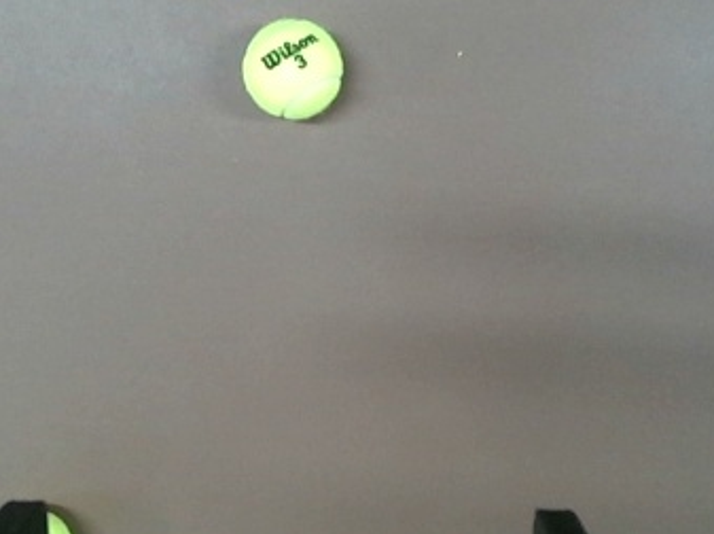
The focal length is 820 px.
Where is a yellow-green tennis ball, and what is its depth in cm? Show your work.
Pixel: (291, 60)
Edge pixels: (242, 69), (342, 69)
Span in the image = 342 - 242 = 100 px
Actual span ~ 6.8 cm
Depth = focal length * actual span / span in the image = 820 * 6.8 / 100 = 55.8 cm
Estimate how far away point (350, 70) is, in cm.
60.8
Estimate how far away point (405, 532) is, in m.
0.669
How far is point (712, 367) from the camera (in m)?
0.649
